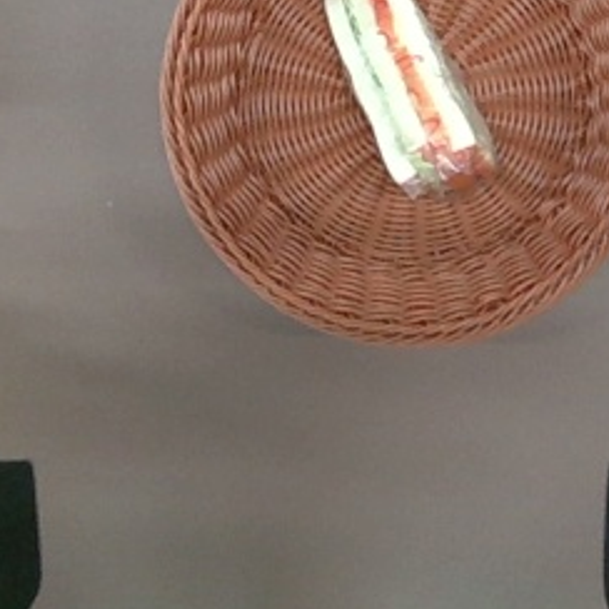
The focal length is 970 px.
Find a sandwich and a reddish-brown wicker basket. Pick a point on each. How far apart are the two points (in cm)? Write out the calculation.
Sandwich: at (408, 73), depth: about 51.8 cm
Reddish-brown wicker basket: at (245, 180), depth: about 61.2 cm
Gap in the image plane: about 11.7 cm
Depth gap = 61.2 - 51.8 = 9.4 cm
Total distance = sqrt(gap in the image plane^2 + depth gap^2) = sqrt(11.7^2 + 9.4^2) = 15.0 cm
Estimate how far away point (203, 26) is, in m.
0.569
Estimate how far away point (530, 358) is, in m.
0.648
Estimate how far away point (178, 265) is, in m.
0.642
